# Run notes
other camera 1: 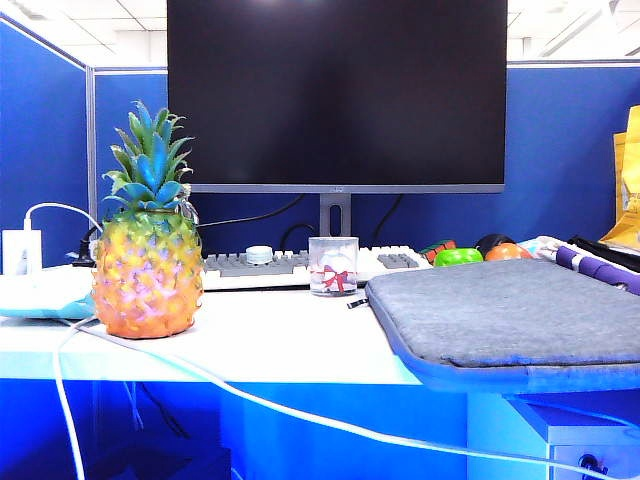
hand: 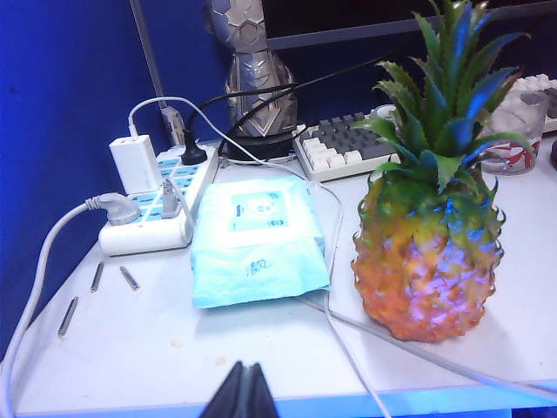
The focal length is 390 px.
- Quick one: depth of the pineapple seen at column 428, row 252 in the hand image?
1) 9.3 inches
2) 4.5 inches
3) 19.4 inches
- 1
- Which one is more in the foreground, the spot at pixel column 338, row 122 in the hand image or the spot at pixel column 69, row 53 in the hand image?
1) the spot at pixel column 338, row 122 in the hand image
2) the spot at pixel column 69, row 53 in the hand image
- 2
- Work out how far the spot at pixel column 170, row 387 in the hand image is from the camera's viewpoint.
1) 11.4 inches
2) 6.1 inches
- 1
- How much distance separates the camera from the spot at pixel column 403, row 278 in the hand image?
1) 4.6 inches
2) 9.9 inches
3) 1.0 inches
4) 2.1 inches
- 2
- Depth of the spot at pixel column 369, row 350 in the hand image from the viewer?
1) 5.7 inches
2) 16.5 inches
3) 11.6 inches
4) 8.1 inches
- 3
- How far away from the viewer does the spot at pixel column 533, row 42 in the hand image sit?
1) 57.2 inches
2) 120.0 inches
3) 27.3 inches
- 3
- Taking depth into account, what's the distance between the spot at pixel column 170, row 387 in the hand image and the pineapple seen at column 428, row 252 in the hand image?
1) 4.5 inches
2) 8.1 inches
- 2
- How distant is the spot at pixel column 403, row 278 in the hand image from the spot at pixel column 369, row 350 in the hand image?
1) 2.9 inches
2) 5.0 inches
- 1
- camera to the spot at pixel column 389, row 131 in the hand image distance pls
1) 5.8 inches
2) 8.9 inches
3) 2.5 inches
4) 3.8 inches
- 2
